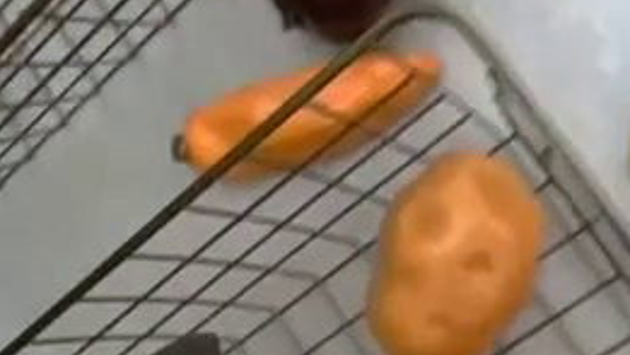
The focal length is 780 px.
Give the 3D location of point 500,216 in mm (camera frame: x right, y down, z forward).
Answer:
(71, 15, 293)

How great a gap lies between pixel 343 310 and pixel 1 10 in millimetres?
259

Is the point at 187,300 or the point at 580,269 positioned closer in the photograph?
the point at 580,269

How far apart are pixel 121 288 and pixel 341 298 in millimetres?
127

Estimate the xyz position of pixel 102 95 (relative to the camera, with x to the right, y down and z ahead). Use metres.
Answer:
(-0.113, -0.043, 0.436)

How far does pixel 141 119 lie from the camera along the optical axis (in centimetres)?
42.6

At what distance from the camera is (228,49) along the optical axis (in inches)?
15.97

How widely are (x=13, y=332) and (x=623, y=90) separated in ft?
1.169

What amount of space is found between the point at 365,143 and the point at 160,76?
119mm

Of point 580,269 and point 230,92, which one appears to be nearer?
point 580,269

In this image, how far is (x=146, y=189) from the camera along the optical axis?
425 millimetres

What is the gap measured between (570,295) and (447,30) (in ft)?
0.436

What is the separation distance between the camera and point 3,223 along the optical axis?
0.463m

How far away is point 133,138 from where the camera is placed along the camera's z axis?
42.8 cm

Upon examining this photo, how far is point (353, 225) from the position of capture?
0.378 m

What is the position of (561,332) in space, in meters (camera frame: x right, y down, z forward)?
(0.110, 0.069, 0.337)

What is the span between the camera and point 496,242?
0.949 feet

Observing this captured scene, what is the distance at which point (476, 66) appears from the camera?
0.355m

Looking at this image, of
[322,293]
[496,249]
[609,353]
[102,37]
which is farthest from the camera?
[102,37]

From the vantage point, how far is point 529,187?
34.6 centimetres

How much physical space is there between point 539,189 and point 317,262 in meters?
0.114

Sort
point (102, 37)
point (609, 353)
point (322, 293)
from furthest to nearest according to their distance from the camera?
point (102, 37)
point (322, 293)
point (609, 353)
